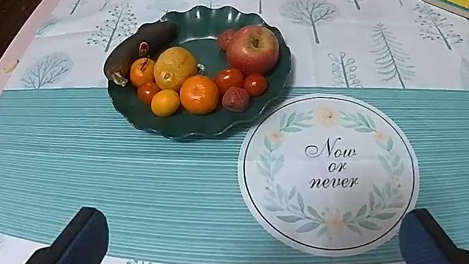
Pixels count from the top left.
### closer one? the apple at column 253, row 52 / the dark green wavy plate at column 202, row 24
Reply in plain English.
Comparing the apple at column 253, row 52 with the dark green wavy plate at column 202, row 24, the nearer to the camera is the apple.

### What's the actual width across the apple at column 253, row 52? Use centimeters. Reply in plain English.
The true width of the apple at column 253, row 52 is 6.4 centimeters.

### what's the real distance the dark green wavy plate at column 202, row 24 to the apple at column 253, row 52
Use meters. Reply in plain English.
The distance of the dark green wavy plate at column 202, row 24 from the apple at column 253, row 52 is about 0.141 meters.

